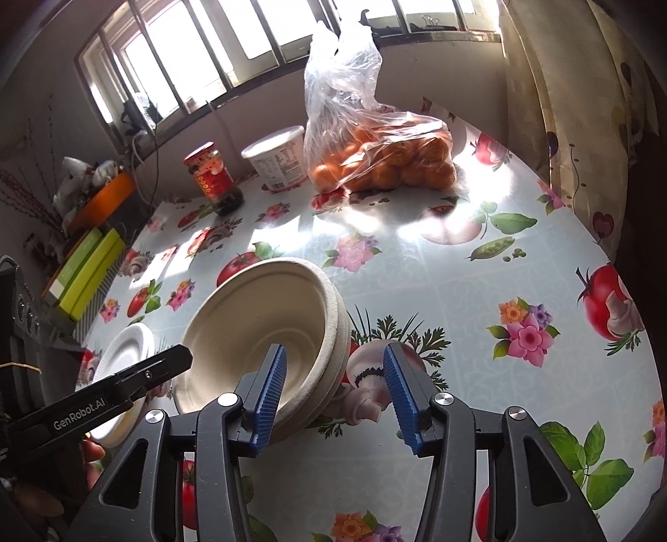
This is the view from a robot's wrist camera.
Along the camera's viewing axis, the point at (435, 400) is 2.9 inches out.
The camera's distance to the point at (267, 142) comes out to 15.2 inches.
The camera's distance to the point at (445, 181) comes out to 10.5 inches.
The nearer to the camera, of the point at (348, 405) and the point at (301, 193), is the point at (348, 405).
